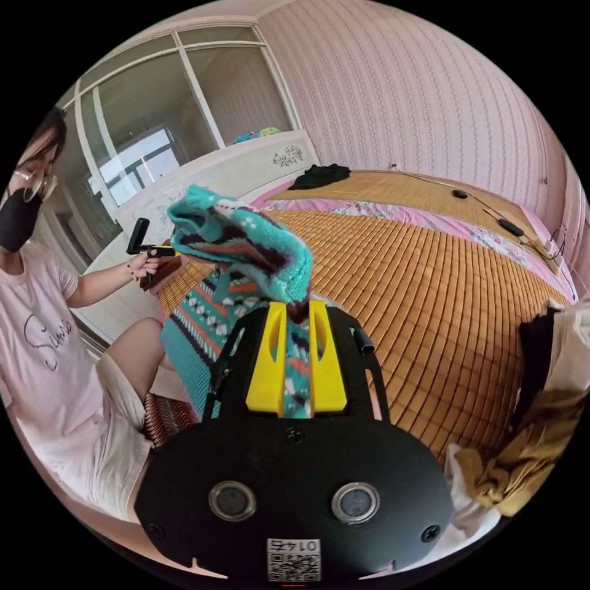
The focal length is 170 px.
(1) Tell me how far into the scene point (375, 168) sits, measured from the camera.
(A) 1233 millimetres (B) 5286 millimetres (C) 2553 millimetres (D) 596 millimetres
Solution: A
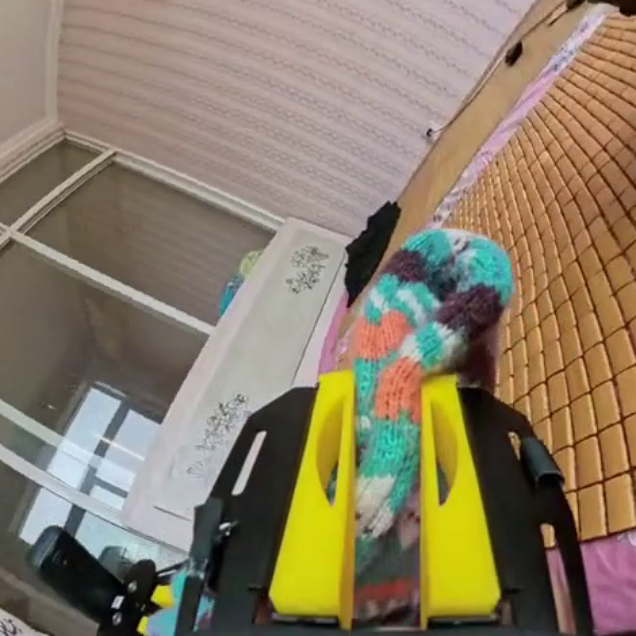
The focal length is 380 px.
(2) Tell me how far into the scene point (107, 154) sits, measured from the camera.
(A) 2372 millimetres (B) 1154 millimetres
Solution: A
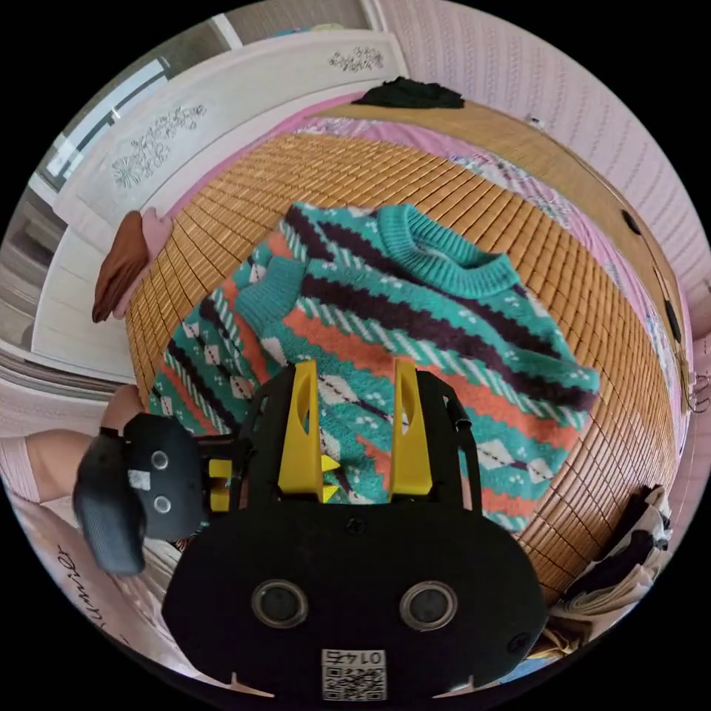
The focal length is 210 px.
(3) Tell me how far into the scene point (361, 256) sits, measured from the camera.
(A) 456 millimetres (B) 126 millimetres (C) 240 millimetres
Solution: C
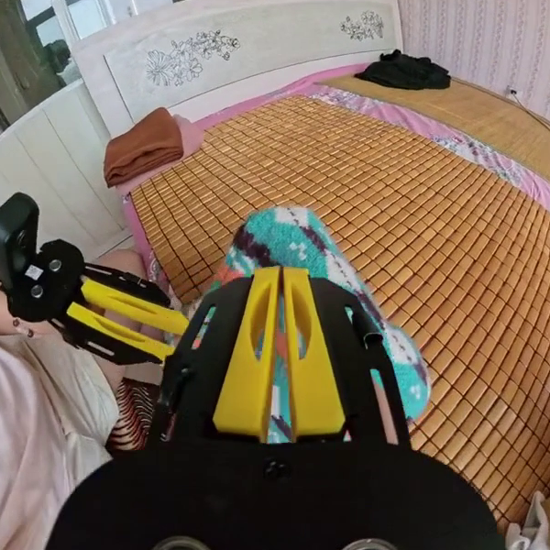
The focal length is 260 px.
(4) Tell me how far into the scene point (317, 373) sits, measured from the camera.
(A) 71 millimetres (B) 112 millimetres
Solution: A
